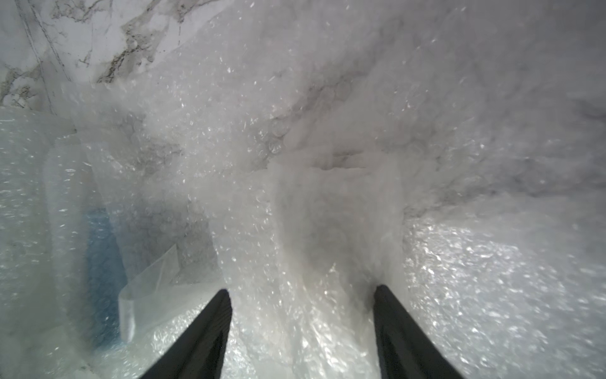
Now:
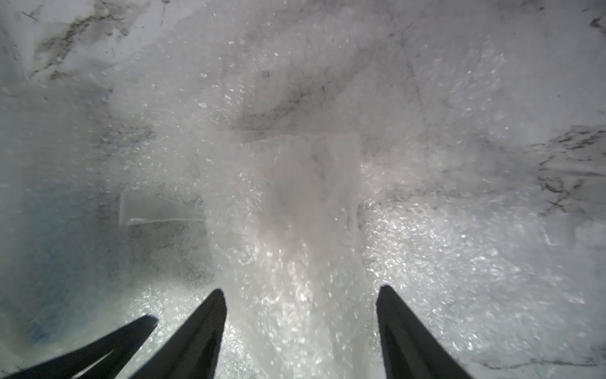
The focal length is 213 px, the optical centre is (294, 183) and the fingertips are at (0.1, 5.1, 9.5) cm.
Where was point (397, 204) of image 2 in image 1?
[455, 207]
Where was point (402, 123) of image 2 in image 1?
[454, 101]
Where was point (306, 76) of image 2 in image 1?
[325, 66]
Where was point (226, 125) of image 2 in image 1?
[248, 132]
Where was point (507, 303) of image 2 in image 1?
out of view
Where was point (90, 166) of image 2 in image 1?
[131, 186]
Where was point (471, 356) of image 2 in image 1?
out of view
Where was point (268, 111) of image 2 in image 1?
[286, 113]
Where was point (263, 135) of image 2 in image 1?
[284, 139]
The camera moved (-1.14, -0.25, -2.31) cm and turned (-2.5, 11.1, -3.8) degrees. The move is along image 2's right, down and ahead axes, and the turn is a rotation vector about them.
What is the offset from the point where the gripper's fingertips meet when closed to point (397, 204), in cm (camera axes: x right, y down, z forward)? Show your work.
Same point in image 1: (455, 207)
Lens distortion: small
Without the rotation = (455, 207) rotated by (2.5, -11.1, 3.8) degrees = (396, 204)
Disparity in x = 396 - 397 = -1 px, too small to triangulate
Depth ≈ 17.3 cm
Right of the camera ≈ 8.4 cm
Down from the camera ≈ 1.5 cm
From the fingertips = (right, down, depth) - fingertips = (8.4, 1.5, 17.3) - (0.1, 5.1, 9.5) = (8.3, -3.6, 7.8) cm
Would closing now pinch that exact spot? no
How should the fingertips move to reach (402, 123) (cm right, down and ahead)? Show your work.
Same point in image 1: (454, 101)
Lens distortion: small
Without the rotation = (454, 101) rotated by (2.5, -11.1, 3.8) degrees = (404, 109)
Disparity in y = 109 - 123 = -14 px
Pixels from centre = 109 - 183 = -74 px
Depth = (focal length * move down - pixels from centre * move ahead) / disparity = (213 * (-0.25) - (-74) * (-2.31)) / (-14) = (-53.25 - 170.94) / (-14) = -224.19 / (-14) = 16.0 cm
Right of the camera ≈ 8.1 cm
Down from the camera ≈ -4.3 cm
From the fingertips = (right, down, depth) - fingertips = (8.1, -4.3, 16.0) - (0.1, 5.1, 9.5) = (8.0, -9.4, 6.5) cm
Would closing now pinch that exact spot? no
